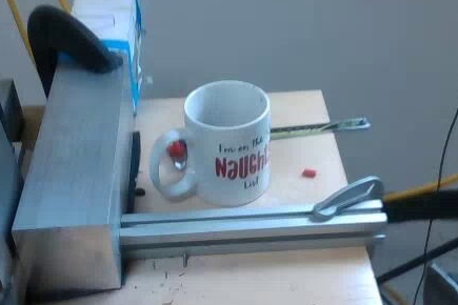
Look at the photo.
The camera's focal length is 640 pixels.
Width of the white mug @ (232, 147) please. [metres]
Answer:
0.106 metres
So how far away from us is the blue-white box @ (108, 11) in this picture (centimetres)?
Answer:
81.0 centimetres
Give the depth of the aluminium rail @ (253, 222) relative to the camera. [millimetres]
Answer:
583 millimetres
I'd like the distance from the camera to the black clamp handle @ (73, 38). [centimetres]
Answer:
69.5 centimetres
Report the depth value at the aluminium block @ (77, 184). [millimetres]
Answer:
554 millimetres
